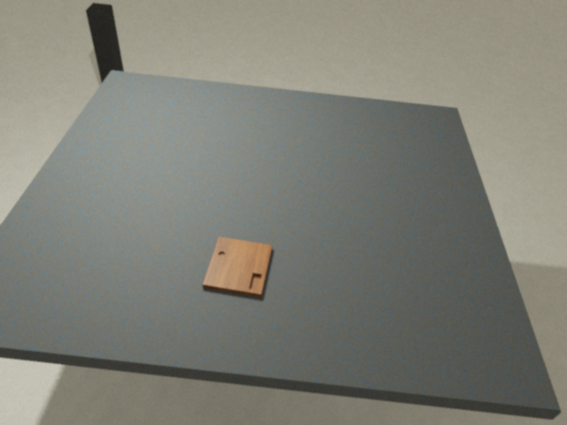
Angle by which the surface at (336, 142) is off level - 0°
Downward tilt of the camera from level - 45°
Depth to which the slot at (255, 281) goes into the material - 0.6 cm
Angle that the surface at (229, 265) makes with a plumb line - 90°
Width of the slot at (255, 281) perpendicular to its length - 1.6 cm
